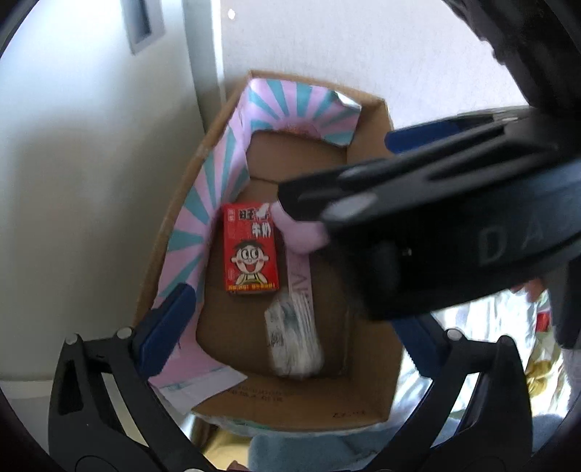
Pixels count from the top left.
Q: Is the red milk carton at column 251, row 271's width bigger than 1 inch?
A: Yes
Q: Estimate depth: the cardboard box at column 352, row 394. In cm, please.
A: About 16.4 centimetres from the camera.
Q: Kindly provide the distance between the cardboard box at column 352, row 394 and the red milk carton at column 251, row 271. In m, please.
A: The distance is about 0.156 metres.
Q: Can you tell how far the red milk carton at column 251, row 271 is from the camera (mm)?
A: Depth: 211 millimetres.
